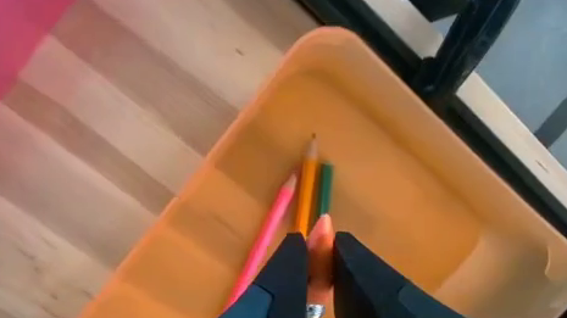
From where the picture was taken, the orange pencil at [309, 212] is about 231 mm away.
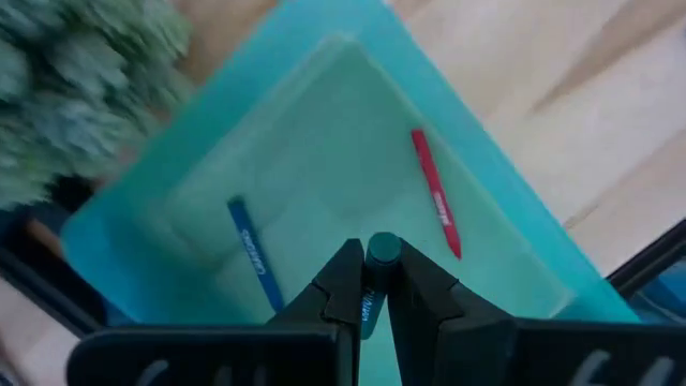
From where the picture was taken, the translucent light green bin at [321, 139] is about 217 mm away.
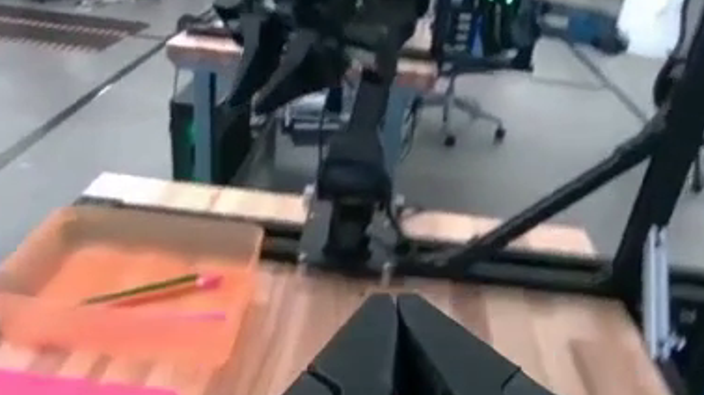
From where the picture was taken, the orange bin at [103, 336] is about 612 mm away.
